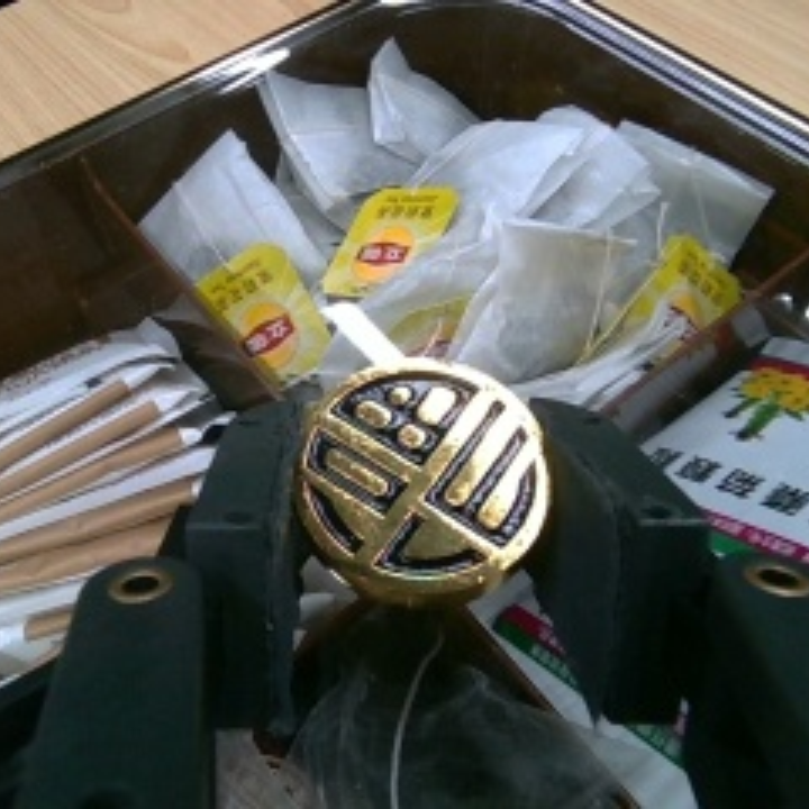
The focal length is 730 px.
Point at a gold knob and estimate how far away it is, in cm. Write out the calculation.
Position in the image: (419, 483)
Edges: (298, 482), (551, 482)
Size in the image = 551 - 298 = 253 px
Actual size ≈ 2.8 cm
Distance from the camera = focal length * actual size / size in the image = 730 * 2.8 / 253 = 8.1 cm
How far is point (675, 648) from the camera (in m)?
0.07
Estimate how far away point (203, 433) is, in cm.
14.9
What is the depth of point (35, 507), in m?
0.14
